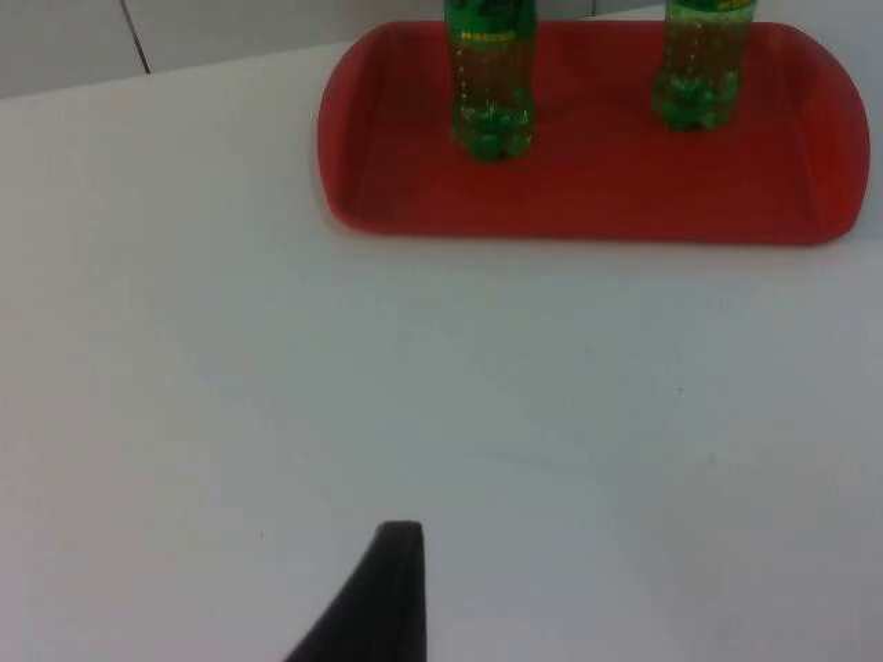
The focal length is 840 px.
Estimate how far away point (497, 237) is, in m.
0.574
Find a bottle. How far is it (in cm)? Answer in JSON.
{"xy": [491, 33], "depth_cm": 53.7}
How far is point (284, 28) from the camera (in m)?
0.718
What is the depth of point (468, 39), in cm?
54.4
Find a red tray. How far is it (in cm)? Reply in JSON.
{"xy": [777, 178], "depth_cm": 59.5}
